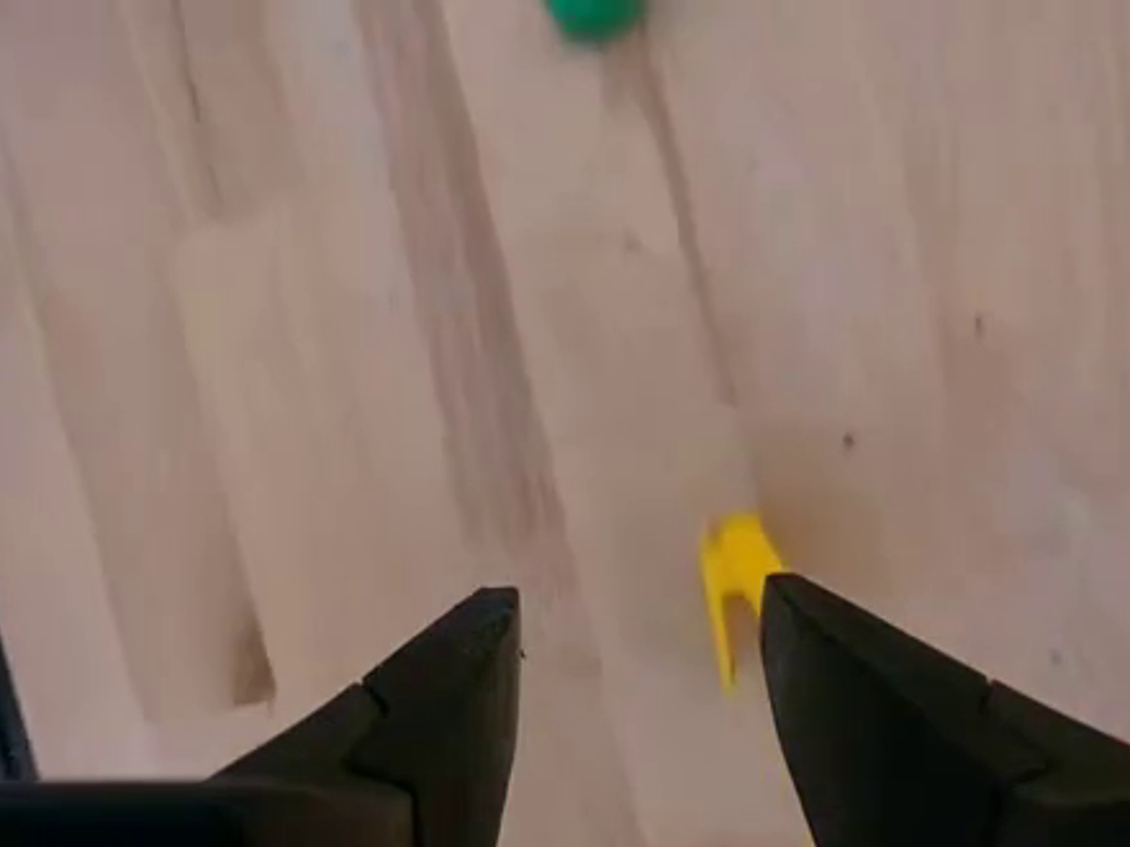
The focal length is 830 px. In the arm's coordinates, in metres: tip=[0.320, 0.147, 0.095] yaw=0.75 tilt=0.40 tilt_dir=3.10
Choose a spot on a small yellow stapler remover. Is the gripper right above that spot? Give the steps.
Small yellow stapler remover: at (733, 591)
Where the gripper would land: (713, 516)
Offset right in the image ≈ 0.006 m
Offset up in the image ≈ -0.015 m
Image right, in the arm's axes = (cos(yaw), sin(yaw)) = (cos(0.75), sin(0.75)) = (0.732, 0.682)
Image up, in the arm's axes = (-sin(yaw), cos(yaw)) = (-0.682, 0.732)
Move = offset right * image right + offset up * image up = 0.006 * (0.732, 0.682) + (-0.015) * (-0.682, 0.732) = (0.015, -0.007) m
Goal = tip + move = (0.320, 0.147) + (0.015, -0.007) = (0.335, 0.140) m
Distance to move = sqrt(0.015^2 + (-0.007)^2) = 0.017 m
Lined up (within 0.02 m)? 0.017 < 0.02, so yes
